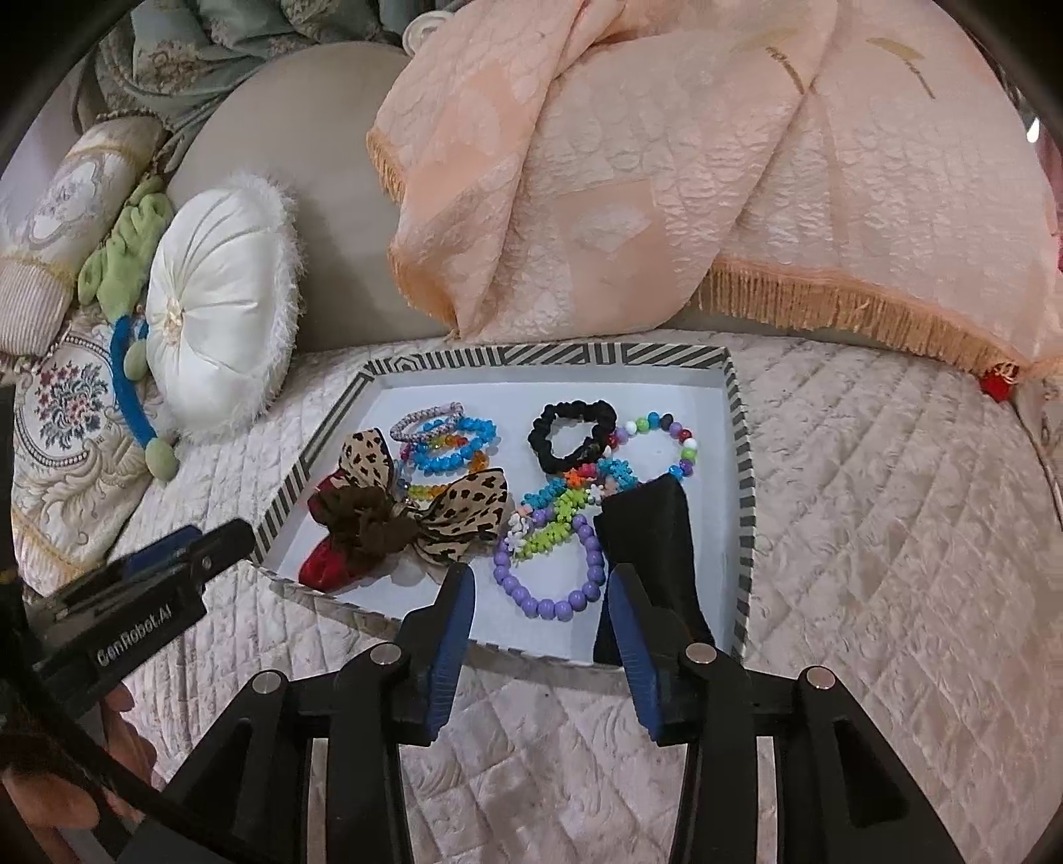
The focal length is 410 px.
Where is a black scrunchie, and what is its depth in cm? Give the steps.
Location: (603, 415)
Opposite edges: (531, 447), (616, 417)
Span in pixels = sqrt((616 - 531)^2 + (447 - 417)^2) = 90 px
Real span: about 6.2 cm
Distance = focal length * real span / span in pixels = 410 * 6.2 / 90 = 28.2 cm
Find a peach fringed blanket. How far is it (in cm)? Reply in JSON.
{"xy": [573, 160], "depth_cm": 27.3}
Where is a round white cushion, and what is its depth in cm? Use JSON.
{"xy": [223, 295], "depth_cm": 34.8}
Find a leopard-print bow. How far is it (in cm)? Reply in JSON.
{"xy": [367, 523], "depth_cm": 22.7}
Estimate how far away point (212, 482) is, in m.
0.392
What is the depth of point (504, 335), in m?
0.401
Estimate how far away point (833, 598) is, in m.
0.176
